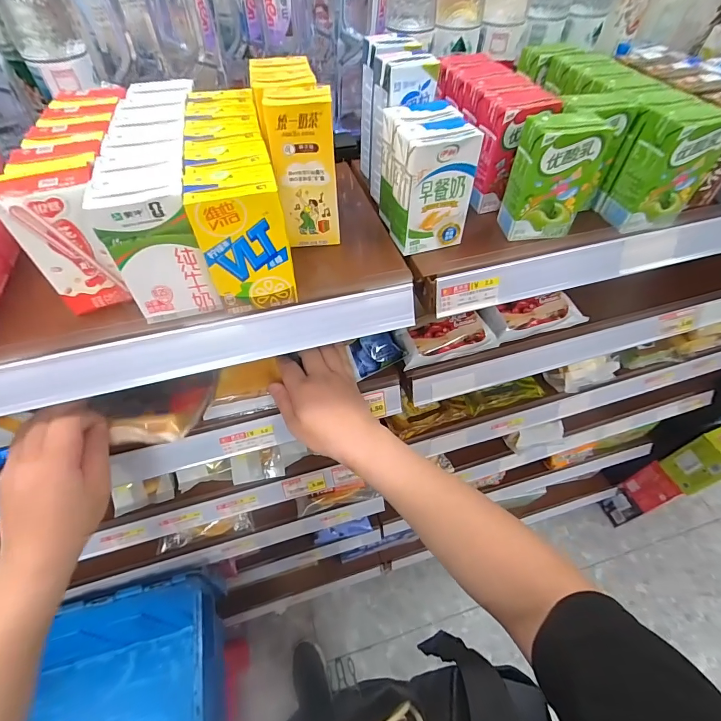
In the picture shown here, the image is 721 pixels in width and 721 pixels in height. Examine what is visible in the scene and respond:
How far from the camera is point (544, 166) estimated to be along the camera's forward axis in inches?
13.81

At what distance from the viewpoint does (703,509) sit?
1616mm

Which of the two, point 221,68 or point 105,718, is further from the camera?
point 105,718

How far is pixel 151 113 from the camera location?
1.178ft

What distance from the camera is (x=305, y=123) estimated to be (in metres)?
0.316

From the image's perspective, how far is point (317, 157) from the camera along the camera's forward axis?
0.338 metres

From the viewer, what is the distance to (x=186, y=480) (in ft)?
1.982

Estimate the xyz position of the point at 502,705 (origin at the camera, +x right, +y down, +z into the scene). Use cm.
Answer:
(10.2, 24.7, 27.6)

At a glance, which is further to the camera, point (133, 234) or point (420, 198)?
point (420, 198)

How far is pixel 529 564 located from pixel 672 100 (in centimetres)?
47.4

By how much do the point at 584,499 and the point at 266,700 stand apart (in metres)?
1.354

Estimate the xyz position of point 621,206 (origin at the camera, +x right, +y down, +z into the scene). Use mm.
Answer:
(279, -165, 413)

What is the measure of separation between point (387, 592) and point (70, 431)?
137.1cm

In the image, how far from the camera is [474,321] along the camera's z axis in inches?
20.38

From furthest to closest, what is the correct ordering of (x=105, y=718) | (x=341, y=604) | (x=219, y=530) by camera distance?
(x=341, y=604) > (x=105, y=718) > (x=219, y=530)

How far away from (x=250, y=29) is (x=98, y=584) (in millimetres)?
955

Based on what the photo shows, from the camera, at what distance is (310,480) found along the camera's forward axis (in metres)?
0.647

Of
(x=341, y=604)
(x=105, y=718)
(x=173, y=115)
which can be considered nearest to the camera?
(x=173, y=115)

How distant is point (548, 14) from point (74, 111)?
58.1 centimetres

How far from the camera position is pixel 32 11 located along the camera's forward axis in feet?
1.228

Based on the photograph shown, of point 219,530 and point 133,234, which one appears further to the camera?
point 219,530

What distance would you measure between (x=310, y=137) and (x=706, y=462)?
4.567 feet

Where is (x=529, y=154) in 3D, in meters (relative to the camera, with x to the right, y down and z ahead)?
(0.155, -0.188, 0.353)
